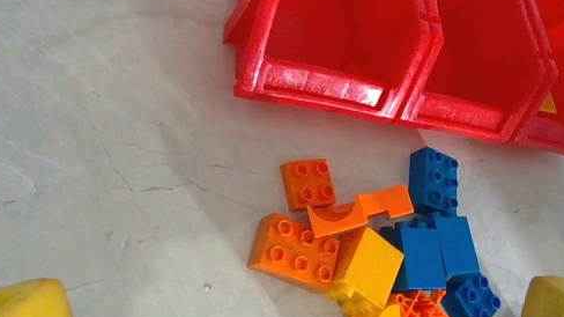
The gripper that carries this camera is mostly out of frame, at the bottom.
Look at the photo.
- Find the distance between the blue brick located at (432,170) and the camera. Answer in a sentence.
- I'd say 33.8 cm.
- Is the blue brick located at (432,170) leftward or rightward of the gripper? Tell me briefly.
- Right, that's it.
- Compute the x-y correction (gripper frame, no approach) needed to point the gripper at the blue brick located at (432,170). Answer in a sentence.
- You'd move 10.5 cm to the right and 10.2 cm down.
